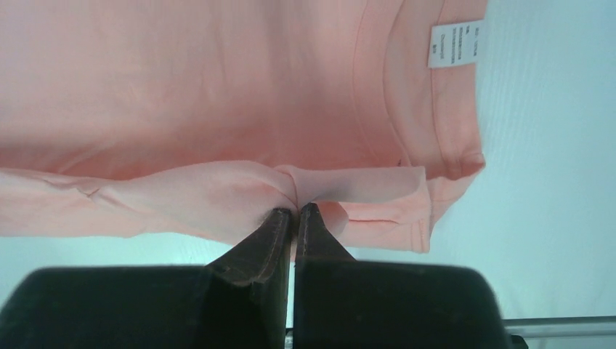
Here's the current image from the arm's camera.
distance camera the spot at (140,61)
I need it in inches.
8.5
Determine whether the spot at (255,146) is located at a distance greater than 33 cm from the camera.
no
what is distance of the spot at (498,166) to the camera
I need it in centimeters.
23.7
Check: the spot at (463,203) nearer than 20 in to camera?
yes
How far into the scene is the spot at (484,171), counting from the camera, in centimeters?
23.9
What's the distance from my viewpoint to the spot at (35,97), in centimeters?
23.1
